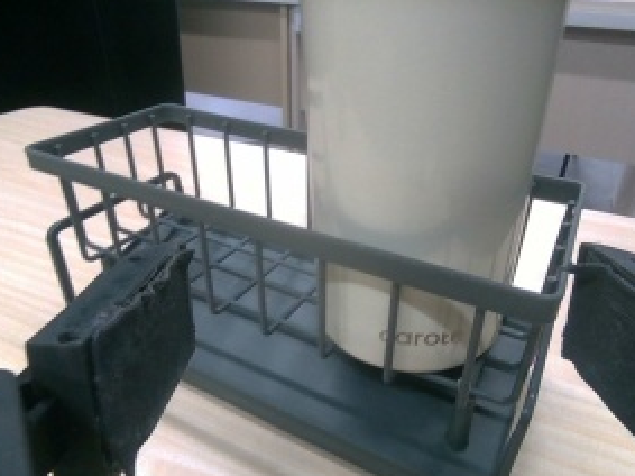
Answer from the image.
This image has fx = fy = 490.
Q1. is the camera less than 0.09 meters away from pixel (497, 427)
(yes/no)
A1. no

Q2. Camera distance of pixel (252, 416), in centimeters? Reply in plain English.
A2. Along the camera's viewing axis, pixel (252, 416) is 22.4 centimeters out.

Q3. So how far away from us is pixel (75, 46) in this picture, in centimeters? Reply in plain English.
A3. In this image, the depth of pixel (75, 46) is roughly 106.2 centimeters.

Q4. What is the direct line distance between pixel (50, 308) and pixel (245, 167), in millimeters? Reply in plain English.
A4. The direct distance between pixel (50, 308) and pixel (245, 167) works out to 240 millimeters.

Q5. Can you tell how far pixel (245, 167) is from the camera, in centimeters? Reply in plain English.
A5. The distance from the camera to pixel (245, 167) is 48.5 centimeters.

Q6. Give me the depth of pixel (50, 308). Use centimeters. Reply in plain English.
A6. In camera coordinates, pixel (50, 308) has a depth of 29.1 centimeters.

